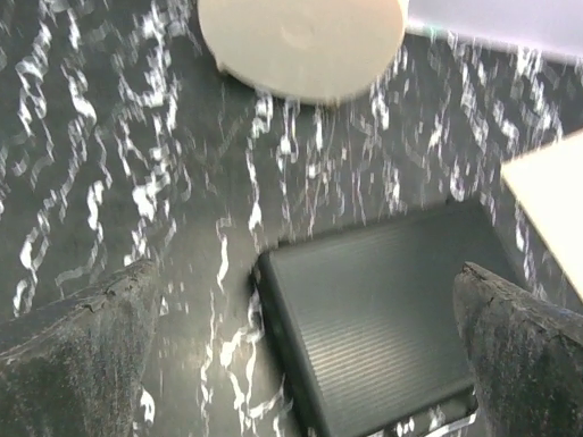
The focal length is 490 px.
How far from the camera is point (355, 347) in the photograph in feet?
1.589

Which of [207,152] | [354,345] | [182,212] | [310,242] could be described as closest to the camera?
[354,345]

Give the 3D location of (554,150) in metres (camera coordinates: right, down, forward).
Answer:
(0.411, -0.107, 0.746)

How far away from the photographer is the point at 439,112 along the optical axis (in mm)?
726

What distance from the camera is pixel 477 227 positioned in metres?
0.579

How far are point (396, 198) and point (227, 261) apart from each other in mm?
240

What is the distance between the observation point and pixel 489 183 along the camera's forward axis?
69.5 centimetres

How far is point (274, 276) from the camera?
496 millimetres

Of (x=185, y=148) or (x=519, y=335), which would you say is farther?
(x=185, y=148)

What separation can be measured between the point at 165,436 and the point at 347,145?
0.408 metres

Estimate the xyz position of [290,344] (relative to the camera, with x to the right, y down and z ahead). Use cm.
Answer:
(0.0, 12.2, 47.7)

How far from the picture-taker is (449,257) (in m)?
0.552

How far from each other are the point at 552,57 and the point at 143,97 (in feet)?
2.307

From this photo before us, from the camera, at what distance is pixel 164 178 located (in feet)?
1.894

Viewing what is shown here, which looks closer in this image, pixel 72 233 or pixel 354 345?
pixel 354 345

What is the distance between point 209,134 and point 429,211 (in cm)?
28.4

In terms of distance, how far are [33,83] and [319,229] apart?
379mm

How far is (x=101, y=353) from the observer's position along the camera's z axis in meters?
0.108

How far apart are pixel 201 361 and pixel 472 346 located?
41.7 centimetres

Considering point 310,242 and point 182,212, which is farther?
point 182,212

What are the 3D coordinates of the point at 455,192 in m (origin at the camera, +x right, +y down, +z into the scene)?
(0.228, -0.036, 0.673)

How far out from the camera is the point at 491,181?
0.698 m

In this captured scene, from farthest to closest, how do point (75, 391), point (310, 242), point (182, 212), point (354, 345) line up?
point (182, 212) > point (310, 242) > point (354, 345) > point (75, 391)
